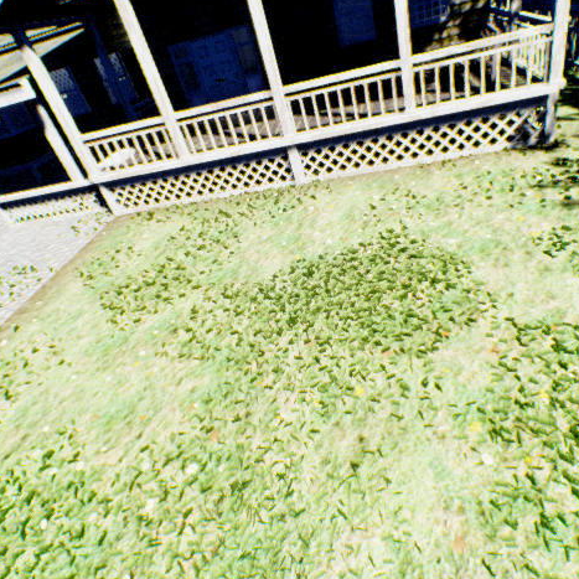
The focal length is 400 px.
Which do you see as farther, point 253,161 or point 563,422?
point 253,161

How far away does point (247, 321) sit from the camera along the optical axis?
556cm

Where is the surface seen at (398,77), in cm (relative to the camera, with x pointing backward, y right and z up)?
(-1050, 304, 592)

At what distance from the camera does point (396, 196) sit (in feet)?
23.9

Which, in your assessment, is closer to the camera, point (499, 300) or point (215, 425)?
point (215, 425)

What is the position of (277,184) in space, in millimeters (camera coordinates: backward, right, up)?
(-8974, -283, 2460)

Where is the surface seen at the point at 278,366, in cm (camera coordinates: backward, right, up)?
(-473, -13, -87)

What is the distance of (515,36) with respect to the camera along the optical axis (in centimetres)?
643

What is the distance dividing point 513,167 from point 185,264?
6.25 metres

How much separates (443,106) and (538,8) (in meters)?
13.2

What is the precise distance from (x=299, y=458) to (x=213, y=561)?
3.35ft

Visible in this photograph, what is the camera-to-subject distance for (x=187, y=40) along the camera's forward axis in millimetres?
10647

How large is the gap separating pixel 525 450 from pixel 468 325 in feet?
4.75

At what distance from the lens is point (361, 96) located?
9884mm

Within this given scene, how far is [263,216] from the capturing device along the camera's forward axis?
8046 millimetres

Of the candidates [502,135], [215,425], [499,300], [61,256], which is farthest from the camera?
[61,256]

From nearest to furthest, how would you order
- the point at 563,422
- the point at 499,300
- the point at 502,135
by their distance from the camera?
1. the point at 563,422
2. the point at 499,300
3. the point at 502,135

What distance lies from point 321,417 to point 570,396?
7.31ft

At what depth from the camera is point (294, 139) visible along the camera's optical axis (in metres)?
8.05

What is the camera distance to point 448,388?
3981 millimetres

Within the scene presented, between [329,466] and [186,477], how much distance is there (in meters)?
1.38

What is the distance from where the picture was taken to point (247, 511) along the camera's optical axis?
3595 millimetres

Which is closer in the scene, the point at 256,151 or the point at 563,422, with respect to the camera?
the point at 563,422
